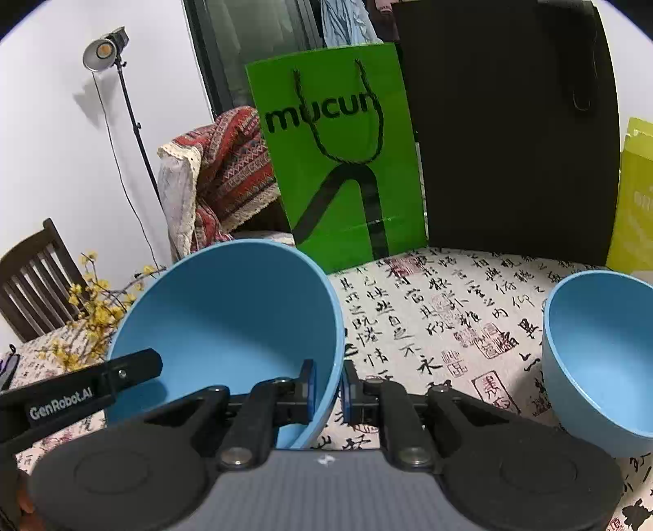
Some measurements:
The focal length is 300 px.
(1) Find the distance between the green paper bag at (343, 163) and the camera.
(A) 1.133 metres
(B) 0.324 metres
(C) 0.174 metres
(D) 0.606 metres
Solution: B
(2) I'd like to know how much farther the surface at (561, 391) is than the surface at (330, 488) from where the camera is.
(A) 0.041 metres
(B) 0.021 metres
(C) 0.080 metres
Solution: C
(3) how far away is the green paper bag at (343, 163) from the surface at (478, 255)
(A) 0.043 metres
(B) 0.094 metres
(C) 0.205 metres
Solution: C
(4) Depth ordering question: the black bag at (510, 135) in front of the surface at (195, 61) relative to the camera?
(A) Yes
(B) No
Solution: A
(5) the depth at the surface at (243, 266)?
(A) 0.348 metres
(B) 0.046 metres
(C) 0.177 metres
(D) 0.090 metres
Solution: C
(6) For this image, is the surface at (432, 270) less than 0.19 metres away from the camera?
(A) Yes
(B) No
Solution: B
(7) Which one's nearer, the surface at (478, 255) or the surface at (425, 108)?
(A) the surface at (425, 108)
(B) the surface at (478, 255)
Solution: A
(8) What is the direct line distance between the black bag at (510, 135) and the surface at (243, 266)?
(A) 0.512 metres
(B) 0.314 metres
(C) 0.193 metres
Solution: B
